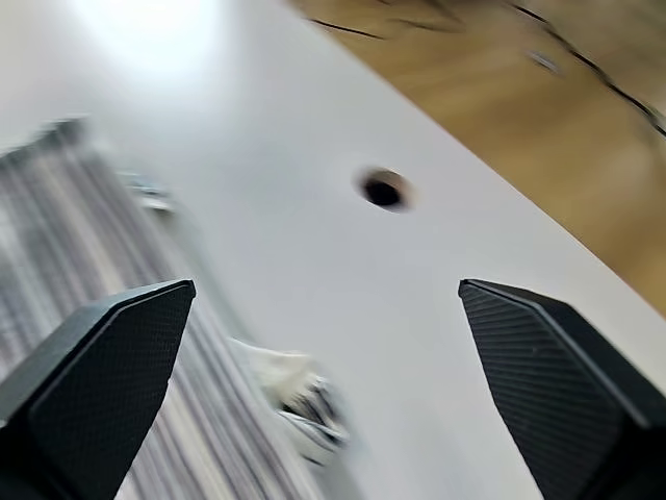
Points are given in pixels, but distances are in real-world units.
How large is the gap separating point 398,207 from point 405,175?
0.134 ft

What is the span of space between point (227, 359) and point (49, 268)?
114mm

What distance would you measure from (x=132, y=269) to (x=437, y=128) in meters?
0.302

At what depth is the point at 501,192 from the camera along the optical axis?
292mm

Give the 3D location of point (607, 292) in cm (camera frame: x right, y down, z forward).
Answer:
(22.2, 1.9, 25.4)

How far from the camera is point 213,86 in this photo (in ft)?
0.954

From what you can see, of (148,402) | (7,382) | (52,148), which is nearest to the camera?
(7,382)

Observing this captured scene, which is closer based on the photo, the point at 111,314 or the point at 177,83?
the point at 111,314

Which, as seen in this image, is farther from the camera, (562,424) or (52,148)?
(52,148)

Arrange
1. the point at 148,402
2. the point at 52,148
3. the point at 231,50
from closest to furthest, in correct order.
the point at 148,402
the point at 52,148
the point at 231,50

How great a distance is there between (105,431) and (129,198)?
0.622 ft

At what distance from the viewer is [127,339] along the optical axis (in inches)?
2.68

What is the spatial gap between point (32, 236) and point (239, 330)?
0.134 meters

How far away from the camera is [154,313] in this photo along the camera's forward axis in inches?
3.08

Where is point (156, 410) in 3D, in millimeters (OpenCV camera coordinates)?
(-43, 35, 78)

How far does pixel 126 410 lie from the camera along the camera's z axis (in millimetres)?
67

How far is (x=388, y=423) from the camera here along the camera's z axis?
169mm

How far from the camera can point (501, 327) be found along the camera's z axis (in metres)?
0.079

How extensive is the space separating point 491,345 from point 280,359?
11.8 centimetres

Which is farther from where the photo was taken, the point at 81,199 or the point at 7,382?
the point at 81,199

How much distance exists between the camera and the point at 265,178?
0.798 feet

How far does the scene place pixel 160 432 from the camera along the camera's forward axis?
0.484 ft

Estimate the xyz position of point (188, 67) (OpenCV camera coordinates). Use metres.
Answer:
(-0.135, -0.191, 0.300)
